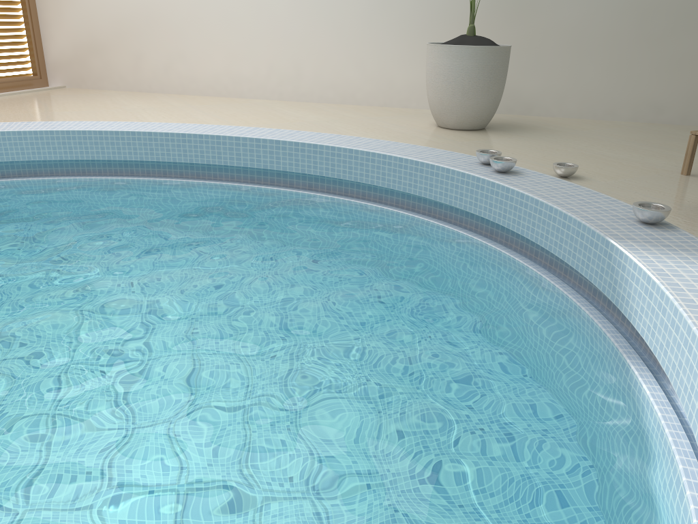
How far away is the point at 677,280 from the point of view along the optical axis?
1876 millimetres

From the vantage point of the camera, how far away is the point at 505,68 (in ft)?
15.3

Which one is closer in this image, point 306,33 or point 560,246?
point 560,246

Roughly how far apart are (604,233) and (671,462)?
0.94 m

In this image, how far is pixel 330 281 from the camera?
2.65m

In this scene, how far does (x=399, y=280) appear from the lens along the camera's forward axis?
267 cm

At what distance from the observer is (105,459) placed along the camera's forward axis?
156 centimetres

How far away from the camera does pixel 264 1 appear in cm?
599

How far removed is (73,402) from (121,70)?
5.78m

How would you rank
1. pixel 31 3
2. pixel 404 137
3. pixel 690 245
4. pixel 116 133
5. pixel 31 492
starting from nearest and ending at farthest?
pixel 31 492 < pixel 690 245 < pixel 116 133 < pixel 404 137 < pixel 31 3

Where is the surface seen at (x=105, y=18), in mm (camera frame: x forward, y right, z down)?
(6525, -2630, -2623)

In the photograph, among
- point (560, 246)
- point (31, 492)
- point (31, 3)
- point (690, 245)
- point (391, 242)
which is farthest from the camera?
point (31, 3)

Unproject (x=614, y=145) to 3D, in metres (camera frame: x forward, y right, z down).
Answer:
(4.39, 1.93, -0.84)

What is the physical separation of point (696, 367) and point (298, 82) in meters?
5.29

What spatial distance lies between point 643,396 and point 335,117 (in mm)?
3969

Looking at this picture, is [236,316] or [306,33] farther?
[306,33]

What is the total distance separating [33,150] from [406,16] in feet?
11.4

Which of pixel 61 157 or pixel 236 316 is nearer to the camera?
pixel 236 316

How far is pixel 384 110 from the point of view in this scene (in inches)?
228

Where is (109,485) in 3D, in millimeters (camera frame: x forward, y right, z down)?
(1475, -585, 545)

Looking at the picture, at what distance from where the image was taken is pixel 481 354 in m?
2.10

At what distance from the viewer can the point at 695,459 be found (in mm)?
1599

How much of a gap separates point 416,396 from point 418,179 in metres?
1.84
